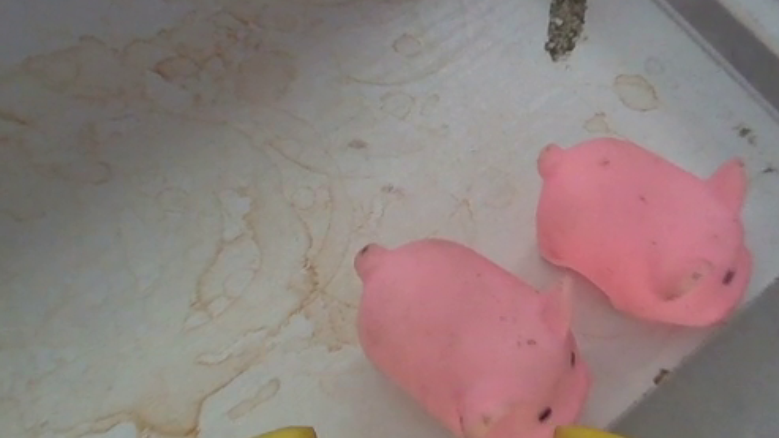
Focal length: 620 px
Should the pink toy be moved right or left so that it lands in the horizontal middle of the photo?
left
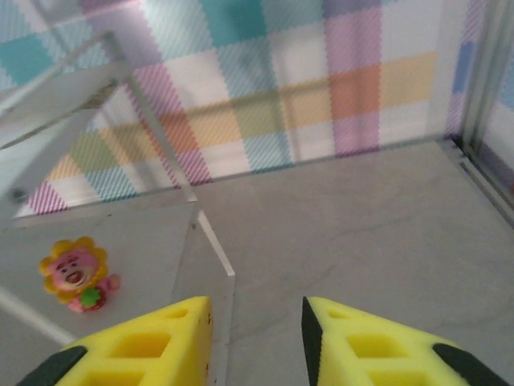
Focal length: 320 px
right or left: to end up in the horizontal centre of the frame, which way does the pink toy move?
right
